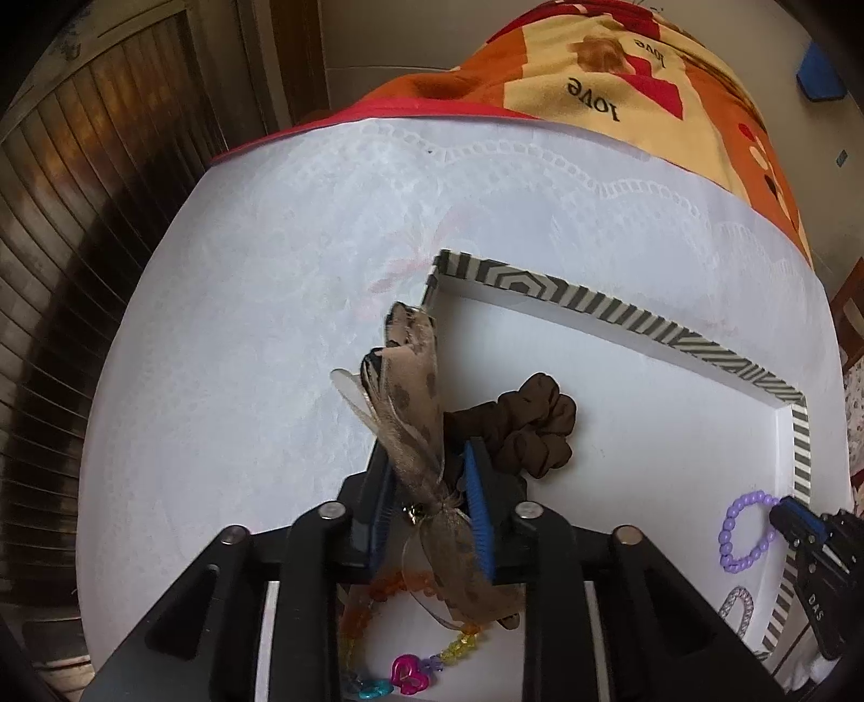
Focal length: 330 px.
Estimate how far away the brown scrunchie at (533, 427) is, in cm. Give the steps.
True size ≈ 3.8 cm
Edges: (497, 398), (530, 475)
Size in pixels = sqrt((530 - 497)^2 + (475 - 398)^2) = 84 px
Depth = focal length * true size / size in pixels = 330 * 3.8 / 84 = 14.9 cm
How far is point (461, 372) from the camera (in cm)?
16.6
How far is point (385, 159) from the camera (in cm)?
18.3
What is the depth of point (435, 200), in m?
0.182
